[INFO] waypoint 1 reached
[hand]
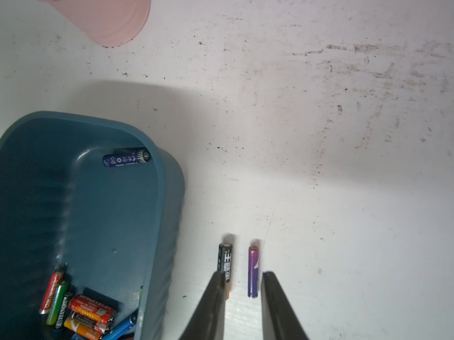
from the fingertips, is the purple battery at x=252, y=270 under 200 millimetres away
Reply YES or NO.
YES

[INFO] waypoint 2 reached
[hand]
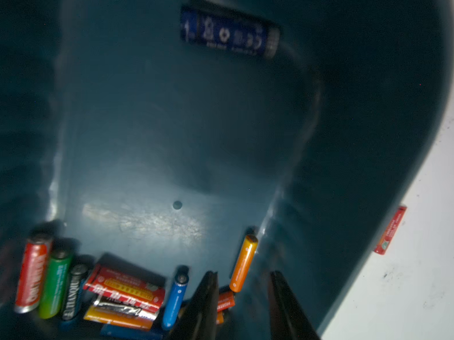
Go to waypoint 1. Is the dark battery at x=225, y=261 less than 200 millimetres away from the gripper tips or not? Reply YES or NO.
YES

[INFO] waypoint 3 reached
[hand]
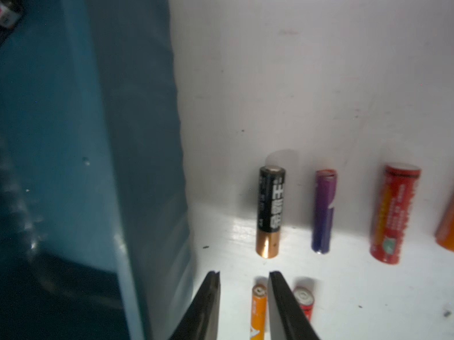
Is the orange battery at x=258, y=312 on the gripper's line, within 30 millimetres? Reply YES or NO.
NO

